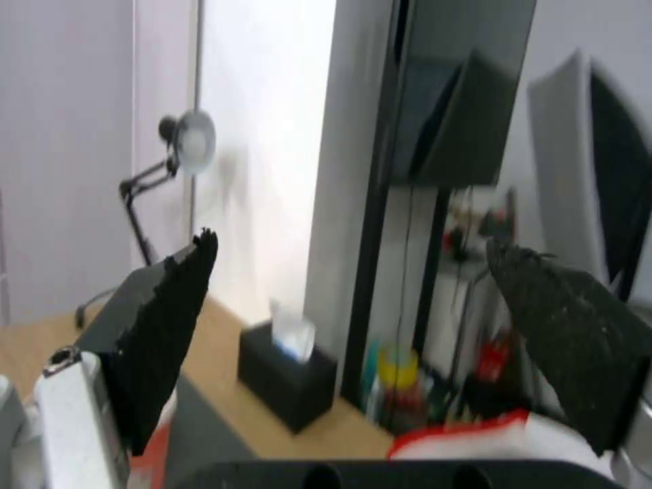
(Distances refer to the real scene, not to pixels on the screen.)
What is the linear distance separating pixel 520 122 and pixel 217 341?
238.0cm

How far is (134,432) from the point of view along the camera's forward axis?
0.077m

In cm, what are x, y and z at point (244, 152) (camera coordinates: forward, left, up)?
(95.8, 23.9, 19.9)

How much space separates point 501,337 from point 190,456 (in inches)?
98.46

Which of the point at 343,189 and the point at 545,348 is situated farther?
the point at 343,189

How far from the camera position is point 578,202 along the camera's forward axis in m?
1.246

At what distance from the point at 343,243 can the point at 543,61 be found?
210.9 cm

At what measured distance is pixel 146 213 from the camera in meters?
1.288

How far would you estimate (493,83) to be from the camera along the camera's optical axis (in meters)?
1.080

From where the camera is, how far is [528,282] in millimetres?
103

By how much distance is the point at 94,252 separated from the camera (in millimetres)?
1277

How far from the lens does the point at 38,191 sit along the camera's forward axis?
1096 mm

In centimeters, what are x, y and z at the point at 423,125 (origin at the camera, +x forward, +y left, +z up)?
(80.9, -23.9, 21.9)

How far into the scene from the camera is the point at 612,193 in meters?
1.213

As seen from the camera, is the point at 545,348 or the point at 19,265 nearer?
the point at 545,348

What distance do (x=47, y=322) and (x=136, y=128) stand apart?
2.213ft

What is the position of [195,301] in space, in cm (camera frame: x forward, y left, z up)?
(10.6, 4.2, -1.4)

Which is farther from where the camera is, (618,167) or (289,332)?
(618,167)

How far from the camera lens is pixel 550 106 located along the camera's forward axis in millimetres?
1332

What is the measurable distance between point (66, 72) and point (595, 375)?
4.770 ft

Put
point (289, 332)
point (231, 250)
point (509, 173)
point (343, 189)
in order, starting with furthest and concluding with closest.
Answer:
point (509, 173) > point (231, 250) > point (343, 189) > point (289, 332)

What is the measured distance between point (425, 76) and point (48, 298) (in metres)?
1.374

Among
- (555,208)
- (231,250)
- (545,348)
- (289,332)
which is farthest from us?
(555,208)
